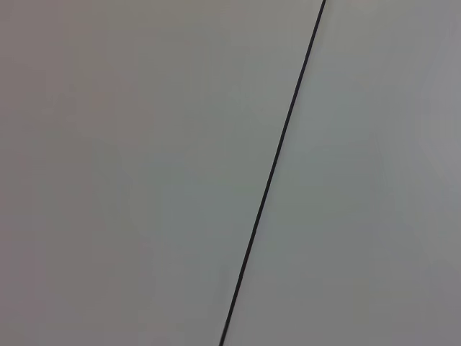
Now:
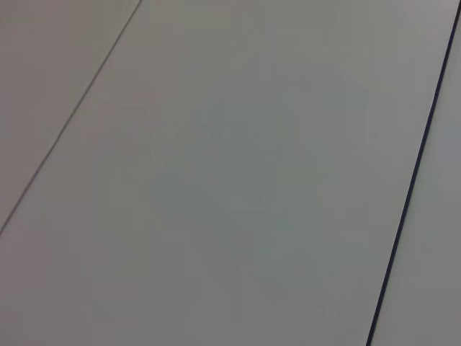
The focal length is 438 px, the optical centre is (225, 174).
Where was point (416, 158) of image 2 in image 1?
[286, 116]
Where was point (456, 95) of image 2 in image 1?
[321, 61]
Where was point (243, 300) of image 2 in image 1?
[133, 241]
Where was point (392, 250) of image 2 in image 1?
[264, 194]
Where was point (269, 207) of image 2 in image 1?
[158, 158]
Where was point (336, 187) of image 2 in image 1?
[218, 140]
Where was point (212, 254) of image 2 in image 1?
[103, 201]
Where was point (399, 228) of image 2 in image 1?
[270, 175]
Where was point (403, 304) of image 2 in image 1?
[270, 238]
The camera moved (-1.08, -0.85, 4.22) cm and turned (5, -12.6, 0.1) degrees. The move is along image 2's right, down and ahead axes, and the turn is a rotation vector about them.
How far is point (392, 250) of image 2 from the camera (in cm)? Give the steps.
In image 1: (264, 194)
Lens distortion: small
Without the rotation = (264, 194) rotated by (-5, 12.6, -0.1) degrees = (366, 234)
Parallax in x = 366 - 392 = -26 px
Pixels from centre = 366 - 225 = 141 px
Depth = (focal length · move right - pixels from centre · move ahead) / parallax = (438 · (-1.08) - 141 · 4.22) / (-26) = (-473.04 - 595.02) / (-26) = -1068.06 / (-26) = 41.1 cm
